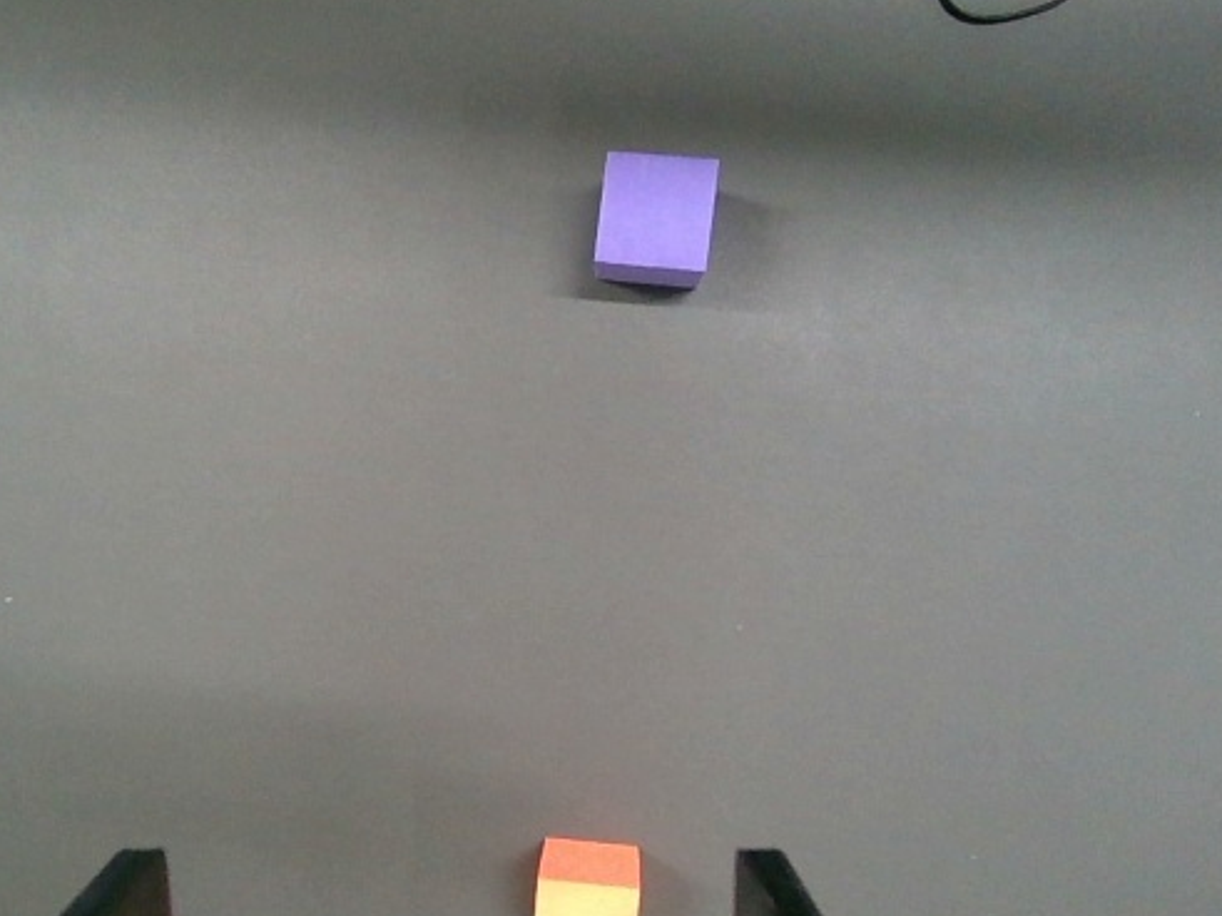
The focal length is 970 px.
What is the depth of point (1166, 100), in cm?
53.8
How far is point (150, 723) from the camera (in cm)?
65.3
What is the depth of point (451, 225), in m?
0.596
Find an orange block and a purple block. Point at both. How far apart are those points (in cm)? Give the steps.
Orange block: pixel (586, 889), depth ≈ 56.6 cm
Purple block: pixel (658, 197), depth ≈ 52.6 cm
Difference in the image plane ≈ 39.5 cm
Depth difference = 56.6 − 52.6 = 4.0 cm
Distance = √(difference in the image plane² + depth difference²) = √(39.5² + 4.0²) = 39.7 cm
